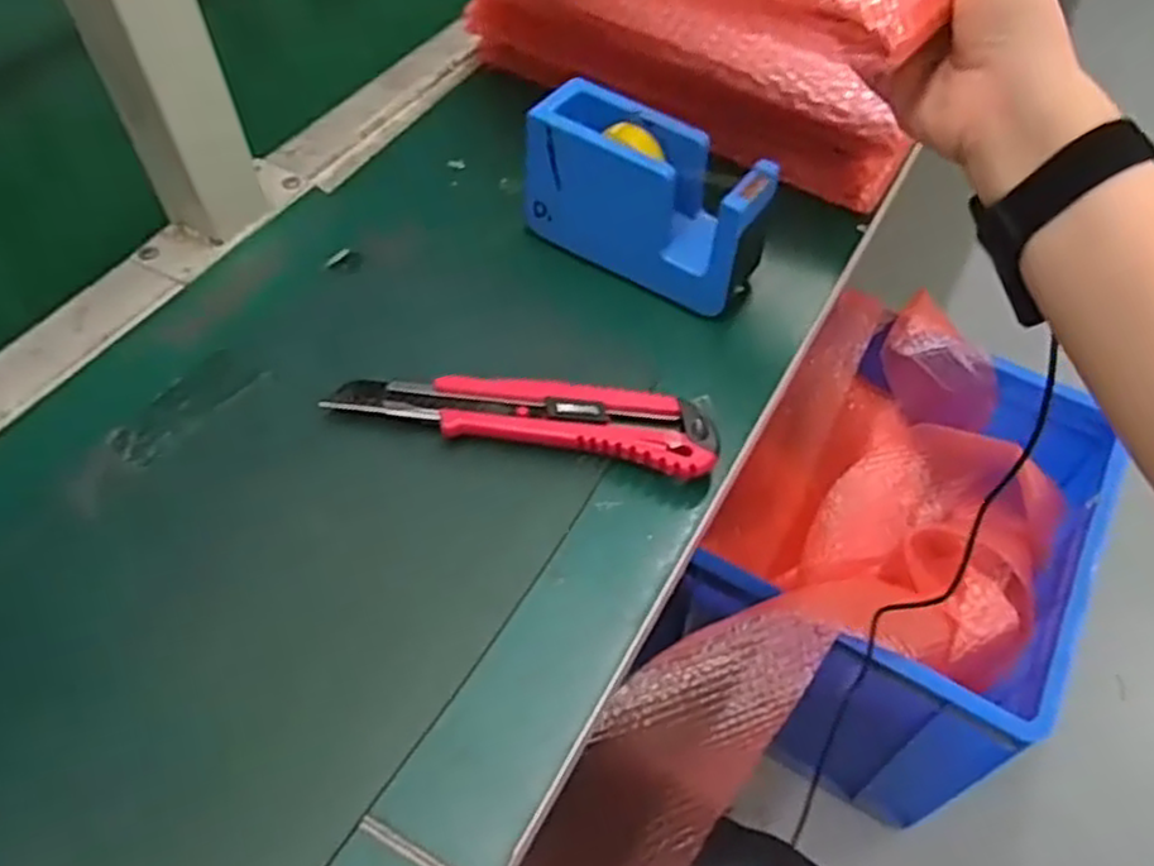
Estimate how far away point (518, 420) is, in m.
0.404
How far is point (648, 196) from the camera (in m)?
0.443
